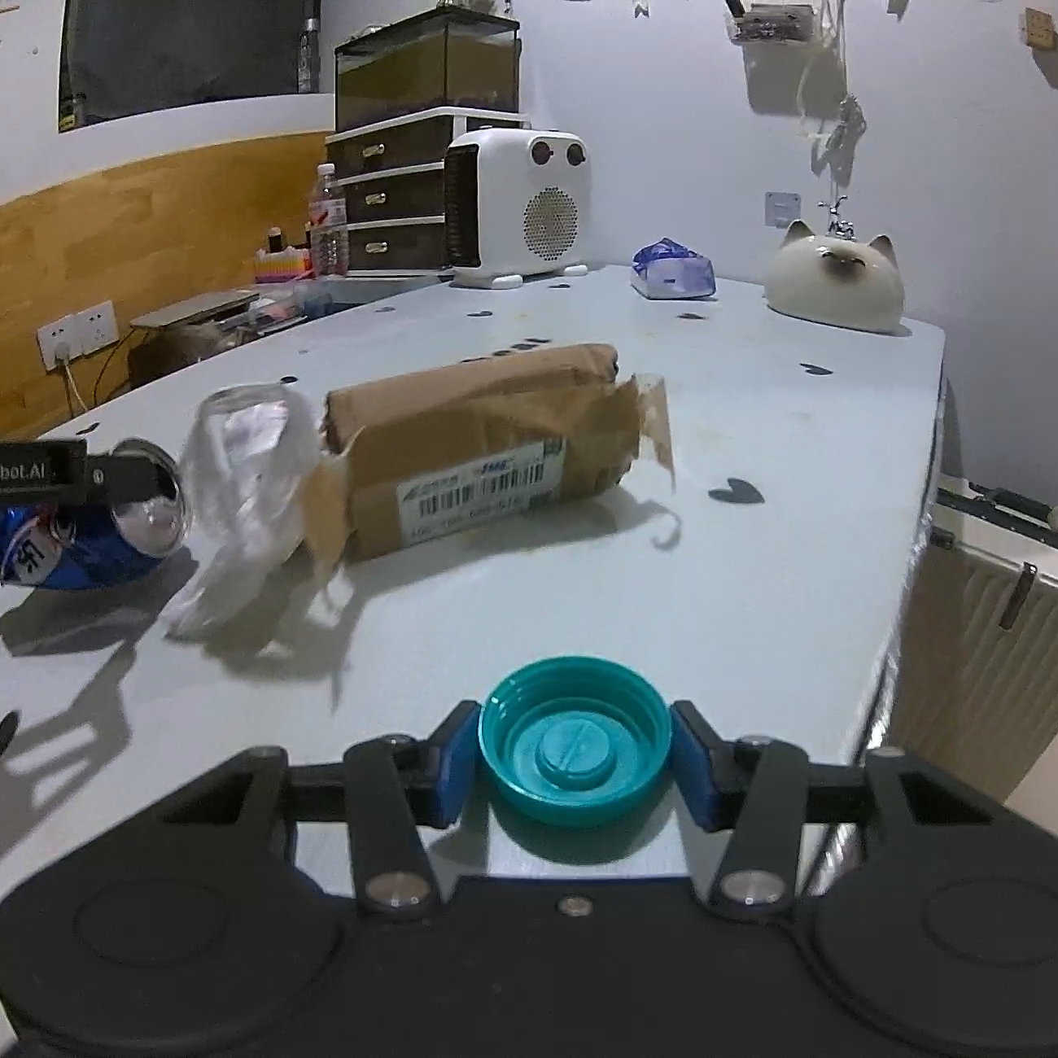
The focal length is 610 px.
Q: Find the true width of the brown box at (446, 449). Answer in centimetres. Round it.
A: 7 cm.
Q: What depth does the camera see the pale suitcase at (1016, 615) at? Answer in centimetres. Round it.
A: 63 cm.
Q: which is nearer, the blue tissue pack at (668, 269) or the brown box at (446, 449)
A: The brown box.
